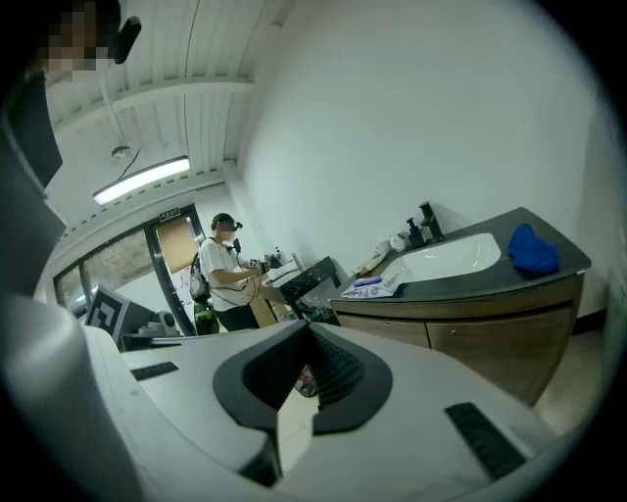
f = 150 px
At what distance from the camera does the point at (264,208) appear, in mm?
I'd estimate 1897 mm.

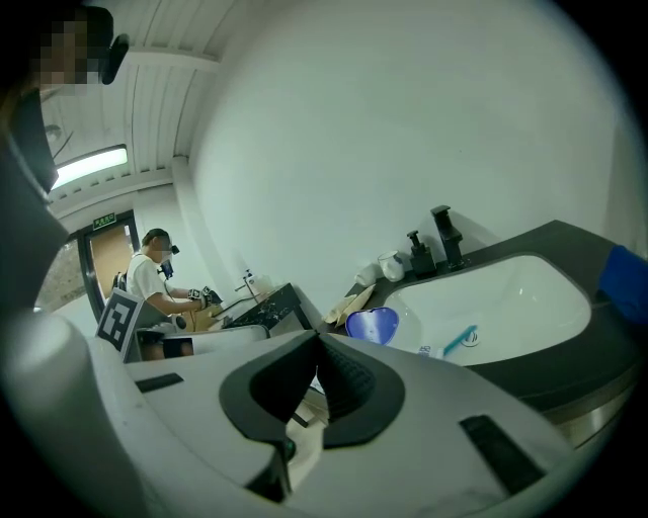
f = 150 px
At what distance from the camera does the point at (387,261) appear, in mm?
I'd estimate 480 mm.

